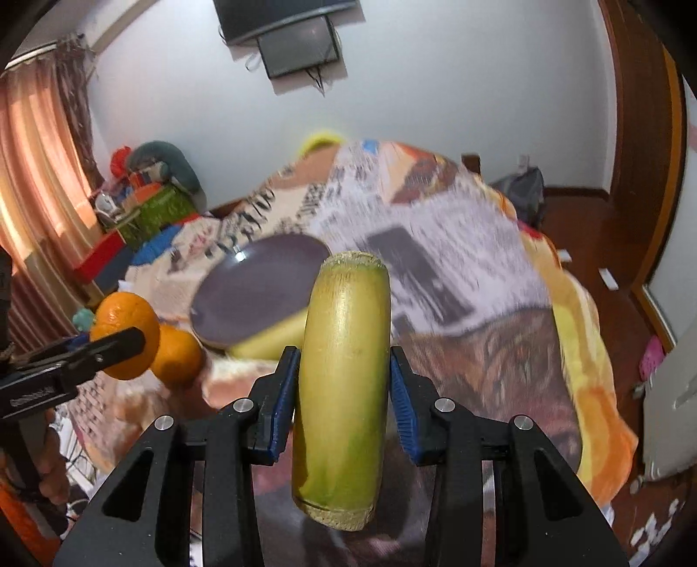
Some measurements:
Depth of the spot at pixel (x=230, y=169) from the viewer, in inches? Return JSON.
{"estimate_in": 58.8}
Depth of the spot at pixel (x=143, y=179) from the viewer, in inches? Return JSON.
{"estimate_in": 50.4}
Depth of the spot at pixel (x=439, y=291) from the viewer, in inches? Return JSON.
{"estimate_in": 10.6}
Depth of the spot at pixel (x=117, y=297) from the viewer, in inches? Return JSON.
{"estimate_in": 5.8}
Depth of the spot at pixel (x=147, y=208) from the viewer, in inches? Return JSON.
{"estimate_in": 49.1}
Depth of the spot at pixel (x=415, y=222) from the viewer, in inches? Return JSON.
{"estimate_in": 14.0}
